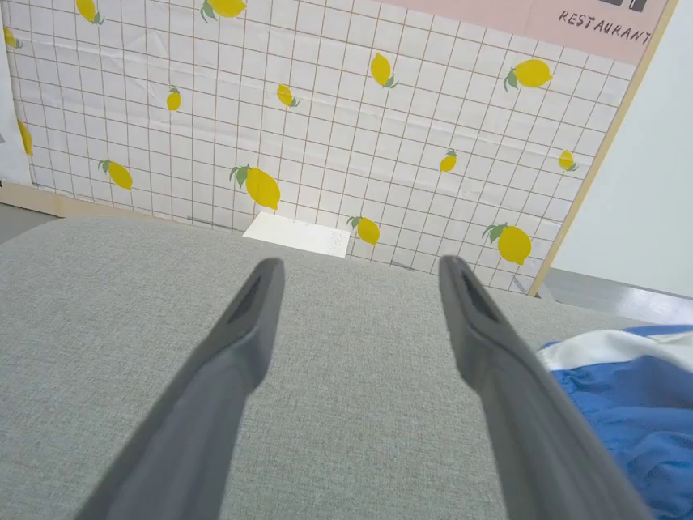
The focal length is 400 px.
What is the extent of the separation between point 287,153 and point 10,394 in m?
0.70

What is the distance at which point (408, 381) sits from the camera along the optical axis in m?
0.27

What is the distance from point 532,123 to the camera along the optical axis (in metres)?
0.76

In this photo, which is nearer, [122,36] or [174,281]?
[174,281]

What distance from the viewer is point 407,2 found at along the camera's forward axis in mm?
681

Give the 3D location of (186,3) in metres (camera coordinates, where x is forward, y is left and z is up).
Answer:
(0.709, 0.301, 0.482)

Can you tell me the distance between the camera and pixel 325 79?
758 mm

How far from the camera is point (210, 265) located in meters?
0.35

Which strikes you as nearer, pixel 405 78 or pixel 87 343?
pixel 87 343

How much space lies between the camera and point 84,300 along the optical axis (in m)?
0.29

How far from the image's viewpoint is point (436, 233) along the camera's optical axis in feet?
2.97

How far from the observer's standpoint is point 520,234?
885 mm

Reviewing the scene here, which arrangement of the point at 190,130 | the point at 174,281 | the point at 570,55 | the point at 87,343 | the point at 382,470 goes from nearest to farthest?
the point at 382,470 → the point at 87,343 → the point at 174,281 → the point at 570,55 → the point at 190,130

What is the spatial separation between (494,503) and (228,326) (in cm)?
20.0

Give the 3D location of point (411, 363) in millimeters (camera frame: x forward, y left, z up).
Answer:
(287, -47, -74)

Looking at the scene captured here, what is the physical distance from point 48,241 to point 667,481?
0.49 m

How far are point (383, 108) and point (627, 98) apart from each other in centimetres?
46.7

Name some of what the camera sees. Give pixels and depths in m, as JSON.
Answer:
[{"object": "tiled lemon-print wall panel", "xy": [315, 110], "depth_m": 0.791}]
